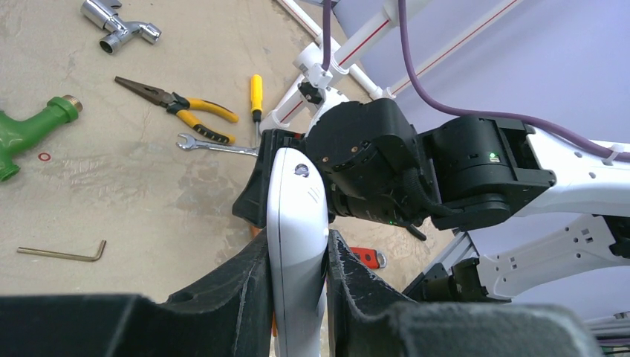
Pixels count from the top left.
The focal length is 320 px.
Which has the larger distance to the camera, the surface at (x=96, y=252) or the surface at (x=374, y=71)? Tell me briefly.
Looks like the surface at (x=374, y=71).

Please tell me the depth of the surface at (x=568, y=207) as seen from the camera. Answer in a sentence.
That's 25.2 cm.

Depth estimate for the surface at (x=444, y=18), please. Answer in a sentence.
It's 76.3 cm away.

